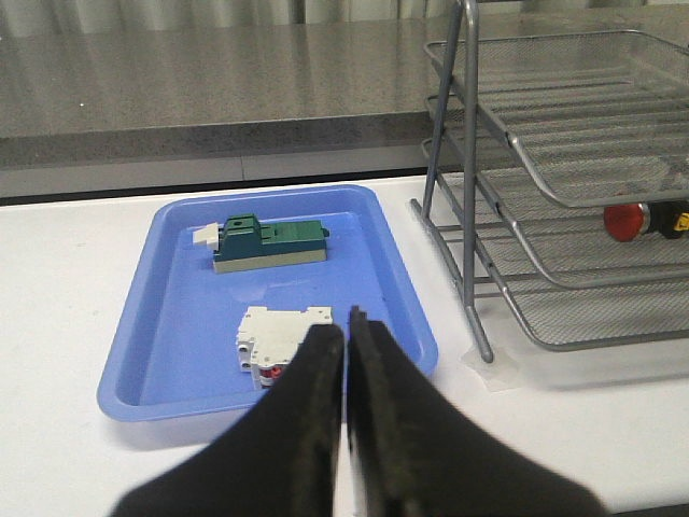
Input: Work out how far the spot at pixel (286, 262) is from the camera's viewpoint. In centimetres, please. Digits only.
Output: 56.2
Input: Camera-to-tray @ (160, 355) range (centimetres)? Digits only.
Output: 45.9
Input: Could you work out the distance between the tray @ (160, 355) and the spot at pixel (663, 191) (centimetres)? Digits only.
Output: 40.4
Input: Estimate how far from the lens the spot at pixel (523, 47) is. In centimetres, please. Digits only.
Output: 61.2
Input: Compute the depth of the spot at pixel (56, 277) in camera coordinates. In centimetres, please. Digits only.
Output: 56.5
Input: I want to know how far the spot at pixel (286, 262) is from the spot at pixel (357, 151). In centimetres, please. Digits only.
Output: 21.9
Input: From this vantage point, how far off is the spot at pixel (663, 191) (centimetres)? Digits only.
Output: 34.7
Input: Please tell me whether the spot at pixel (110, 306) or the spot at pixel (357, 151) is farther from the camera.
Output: spot at pixel (357, 151)
